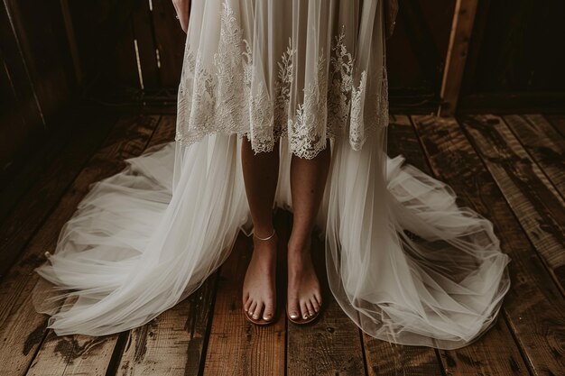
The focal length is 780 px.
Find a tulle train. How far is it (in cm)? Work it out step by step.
Pixel: (204, 217)
Edge pixels: (60, 235), (507, 257)
Span in the image = sqrt((507 - 60)^2 + (257 - 235)^2) = 448 px
Actual span ≈ 130.0 cm
Distance = focal length * actual span / span in the image = 780 * 130.0 / 448 = 226.3 cm
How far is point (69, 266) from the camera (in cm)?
232.9
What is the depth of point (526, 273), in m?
2.376
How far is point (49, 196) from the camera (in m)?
2.695
